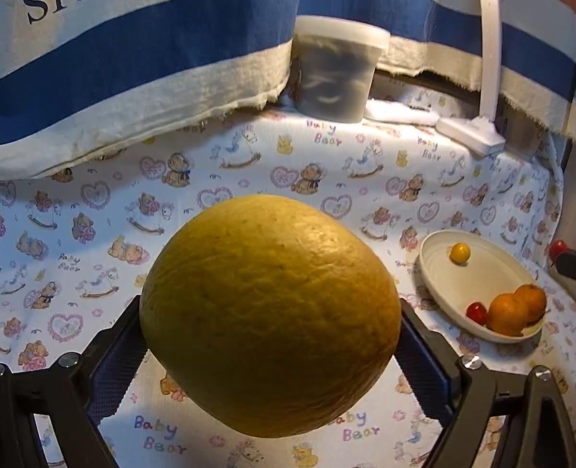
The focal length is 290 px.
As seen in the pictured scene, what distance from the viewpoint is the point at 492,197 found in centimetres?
36.5

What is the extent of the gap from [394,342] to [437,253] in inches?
12.36

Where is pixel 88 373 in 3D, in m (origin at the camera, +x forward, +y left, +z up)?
(0.060, 0.053, -0.039)

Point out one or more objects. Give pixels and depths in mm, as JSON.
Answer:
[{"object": "plate", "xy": [436, 270], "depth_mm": 327}, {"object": "big yellow apple", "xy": [269, 313], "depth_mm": 62}, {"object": "striped towel", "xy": [102, 40], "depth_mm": 155}, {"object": "lidded tub", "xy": [336, 74], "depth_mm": 254}]

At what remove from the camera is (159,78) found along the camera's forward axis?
0.186m

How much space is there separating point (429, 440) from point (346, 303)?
19.2 centimetres

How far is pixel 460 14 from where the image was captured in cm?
28.5

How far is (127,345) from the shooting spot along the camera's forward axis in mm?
82

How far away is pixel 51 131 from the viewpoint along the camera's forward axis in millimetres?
172

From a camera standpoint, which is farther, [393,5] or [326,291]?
[393,5]

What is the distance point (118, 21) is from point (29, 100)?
0.100 m

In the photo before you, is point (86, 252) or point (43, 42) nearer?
point (43, 42)

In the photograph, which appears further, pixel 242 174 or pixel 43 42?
pixel 242 174

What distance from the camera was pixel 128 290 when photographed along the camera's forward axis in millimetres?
245

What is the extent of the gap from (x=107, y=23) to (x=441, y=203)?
0.413 m

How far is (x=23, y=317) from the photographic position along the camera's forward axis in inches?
7.24

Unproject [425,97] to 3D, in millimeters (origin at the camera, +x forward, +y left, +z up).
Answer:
(375, -213, 201)

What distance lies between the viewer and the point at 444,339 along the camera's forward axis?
0.273 feet
